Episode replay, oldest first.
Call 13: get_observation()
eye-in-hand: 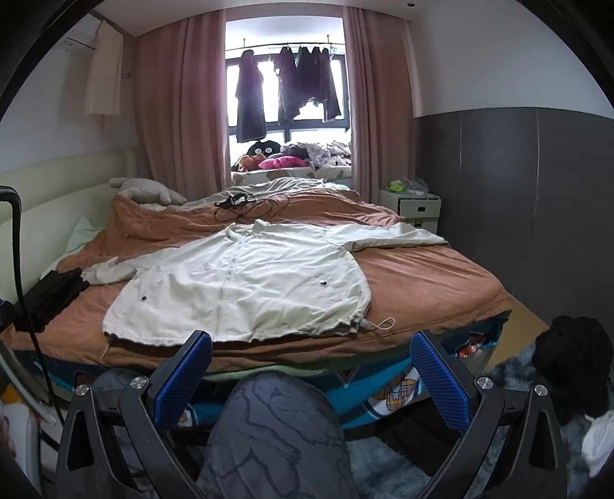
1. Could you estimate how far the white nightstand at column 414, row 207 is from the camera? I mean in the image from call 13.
1.70 m
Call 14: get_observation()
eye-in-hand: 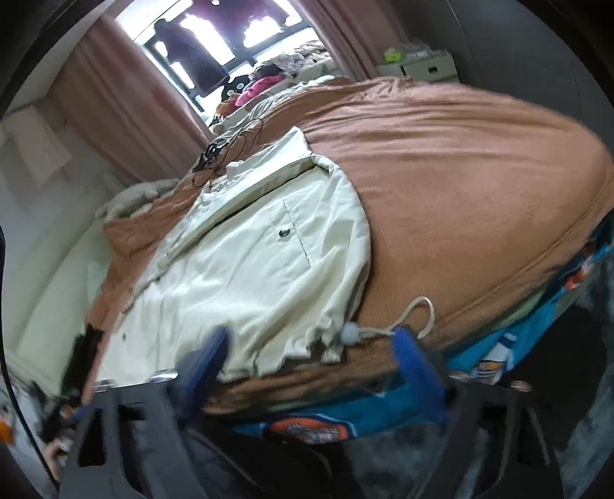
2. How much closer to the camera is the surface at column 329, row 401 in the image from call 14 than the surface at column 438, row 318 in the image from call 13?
0.17 m
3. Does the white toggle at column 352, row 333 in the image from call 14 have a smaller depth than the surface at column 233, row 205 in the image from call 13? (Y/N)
Y
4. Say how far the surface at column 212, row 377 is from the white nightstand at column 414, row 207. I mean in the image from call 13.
1.79 m
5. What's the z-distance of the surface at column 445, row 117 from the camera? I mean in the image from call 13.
1.44 m
